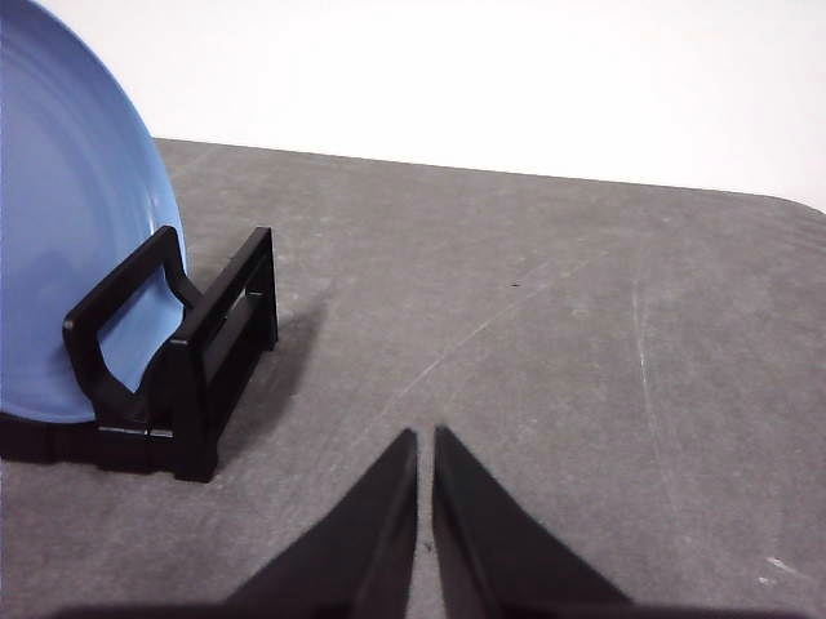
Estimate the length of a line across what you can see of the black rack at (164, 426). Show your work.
Real size ≈ 12.3 cm
Opposite edges: (127, 470), (155, 233)
Apparent size = √((155 - 127)² + (470 - 233)²) = 239 px
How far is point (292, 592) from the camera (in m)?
0.07
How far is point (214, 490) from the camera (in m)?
0.27
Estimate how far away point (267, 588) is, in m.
0.07
